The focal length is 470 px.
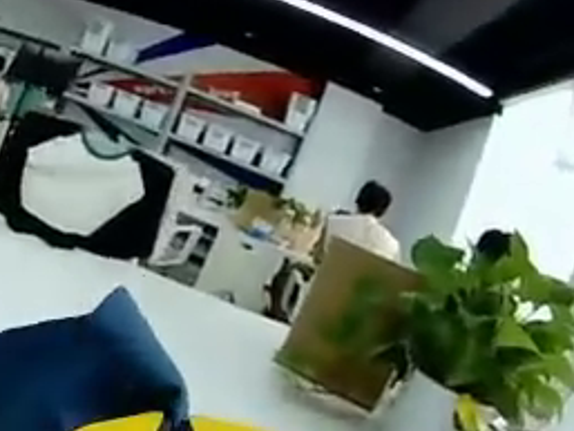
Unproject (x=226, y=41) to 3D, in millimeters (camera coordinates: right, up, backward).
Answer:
(-642, 2022, -5181)

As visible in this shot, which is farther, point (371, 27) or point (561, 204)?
point (371, 27)

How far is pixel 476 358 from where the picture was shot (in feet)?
1.91

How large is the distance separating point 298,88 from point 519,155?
2.71 metres

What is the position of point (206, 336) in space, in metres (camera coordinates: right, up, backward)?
(-0.140, -0.219, -0.824)

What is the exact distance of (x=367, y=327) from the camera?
71.2cm

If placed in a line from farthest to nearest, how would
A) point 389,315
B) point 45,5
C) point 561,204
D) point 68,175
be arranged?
point 45,5, point 561,204, point 68,175, point 389,315

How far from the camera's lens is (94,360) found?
0.13 metres

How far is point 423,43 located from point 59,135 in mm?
3522

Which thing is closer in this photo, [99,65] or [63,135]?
[63,135]

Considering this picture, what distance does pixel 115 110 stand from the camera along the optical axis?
5009 millimetres

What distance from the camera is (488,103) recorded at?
420.1 cm

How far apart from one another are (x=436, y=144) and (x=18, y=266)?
510.7 centimetres

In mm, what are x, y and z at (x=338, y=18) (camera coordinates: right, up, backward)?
(483, 1602, -3658)

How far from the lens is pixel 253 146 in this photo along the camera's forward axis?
5.17 metres

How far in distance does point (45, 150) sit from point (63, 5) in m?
4.92

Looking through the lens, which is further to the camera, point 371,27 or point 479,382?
point 371,27

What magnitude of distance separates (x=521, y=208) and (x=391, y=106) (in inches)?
100.78

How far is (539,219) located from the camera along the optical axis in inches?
118.32

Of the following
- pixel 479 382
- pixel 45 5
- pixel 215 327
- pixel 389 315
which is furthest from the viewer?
pixel 45 5

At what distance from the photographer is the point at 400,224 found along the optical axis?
5.24m

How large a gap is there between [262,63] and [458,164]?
2.47m

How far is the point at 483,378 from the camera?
1.937 feet
